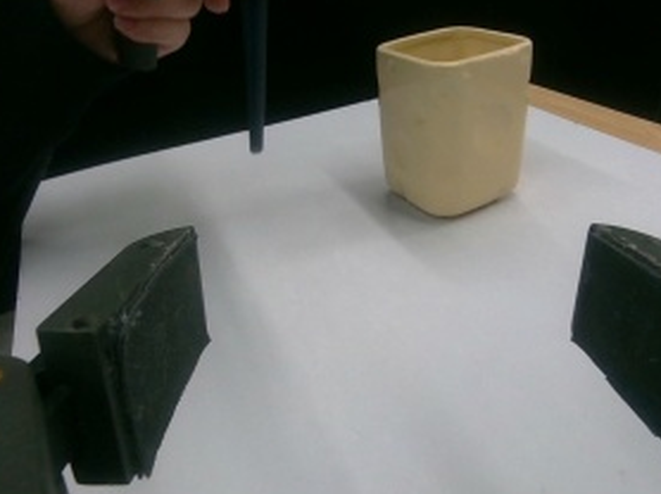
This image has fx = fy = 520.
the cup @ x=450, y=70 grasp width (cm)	9.8
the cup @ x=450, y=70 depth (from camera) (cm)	30.6
